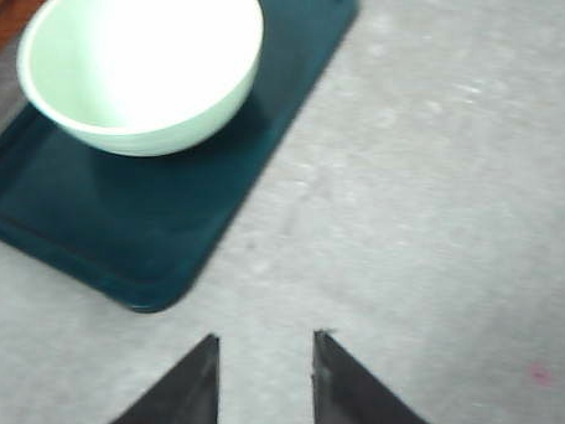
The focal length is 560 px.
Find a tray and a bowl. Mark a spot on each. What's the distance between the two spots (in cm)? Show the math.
Tray: pixel (131, 225), depth ≈ 32.3 cm
Bowl: pixel (139, 56), depth ≈ 36.3 cm
Difference across the image ≈ 10.8 cm
Depth difference = 36.3 − 32.3 = 4.0 cm
Total distance = √(difference across the image² + depth difference²) = √(10.8² + 4.0²) = 11.5 cm
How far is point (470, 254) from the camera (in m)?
0.302
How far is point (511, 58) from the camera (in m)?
0.361
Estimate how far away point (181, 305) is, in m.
0.301
